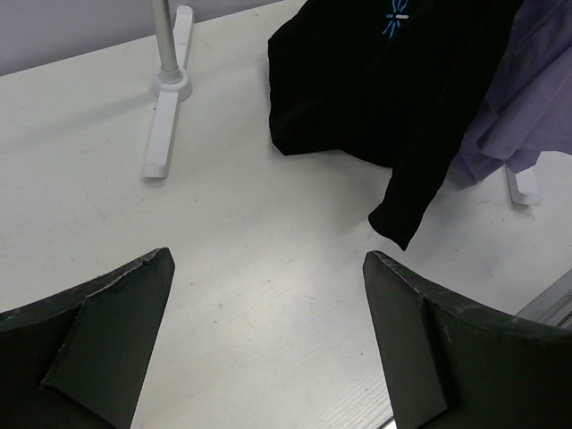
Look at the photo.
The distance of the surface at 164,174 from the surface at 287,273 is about 21.8 centimeters.
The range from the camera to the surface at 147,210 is 47.1 centimeters.
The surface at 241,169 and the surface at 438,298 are 44.6 centimeters apart.
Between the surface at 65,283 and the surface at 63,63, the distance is 38.7 centimeters.
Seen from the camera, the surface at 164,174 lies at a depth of 48.6 centimeters.
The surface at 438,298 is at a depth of 9.0 centimeters.
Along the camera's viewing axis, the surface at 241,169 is 51.5 centimeters out.
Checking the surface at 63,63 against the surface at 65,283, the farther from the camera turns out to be the surface at 63,63.
